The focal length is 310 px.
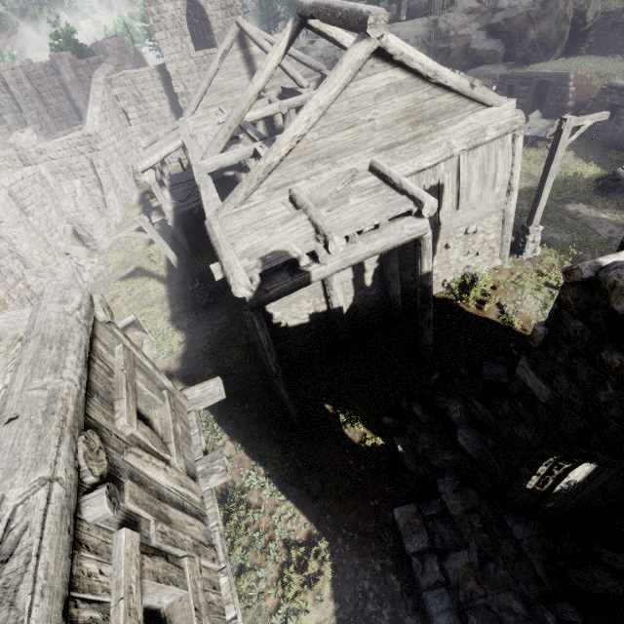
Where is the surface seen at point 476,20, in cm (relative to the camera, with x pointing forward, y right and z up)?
(2506, 1320, 2338)

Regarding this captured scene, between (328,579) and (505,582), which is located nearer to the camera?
(505,582)

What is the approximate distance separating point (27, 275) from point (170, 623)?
18512mm

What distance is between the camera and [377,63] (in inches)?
268

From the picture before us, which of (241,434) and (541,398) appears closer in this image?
(541,398)

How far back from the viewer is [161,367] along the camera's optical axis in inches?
531

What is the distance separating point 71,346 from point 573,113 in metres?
26.5

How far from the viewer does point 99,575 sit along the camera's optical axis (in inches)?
85.8

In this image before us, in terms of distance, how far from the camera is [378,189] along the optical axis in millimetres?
7605

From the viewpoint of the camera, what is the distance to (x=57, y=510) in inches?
77.8

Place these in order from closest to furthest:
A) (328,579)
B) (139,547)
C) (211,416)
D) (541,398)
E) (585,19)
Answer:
1. (139,547)
2. (541,398)
3. (328,579)
4. (211,416)
5. (585,19)

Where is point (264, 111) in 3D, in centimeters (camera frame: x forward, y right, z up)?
(1470, -223, 944)

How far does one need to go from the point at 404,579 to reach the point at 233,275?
25.5 feet

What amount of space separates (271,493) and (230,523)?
1279 millimetres

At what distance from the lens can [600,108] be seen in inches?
692

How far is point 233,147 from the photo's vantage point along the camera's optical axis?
11.7 meters

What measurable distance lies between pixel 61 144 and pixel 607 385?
30.4 metres

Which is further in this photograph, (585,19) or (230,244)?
(585,19)

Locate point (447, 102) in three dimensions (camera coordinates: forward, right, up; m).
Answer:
(8.04, 3.48, 5.39)

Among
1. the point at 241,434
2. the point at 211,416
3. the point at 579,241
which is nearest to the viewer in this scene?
the point at 241,434

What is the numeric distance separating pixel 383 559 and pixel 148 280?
55.0ft

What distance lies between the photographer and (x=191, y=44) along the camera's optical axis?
864 inches

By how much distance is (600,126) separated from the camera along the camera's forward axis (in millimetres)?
17641
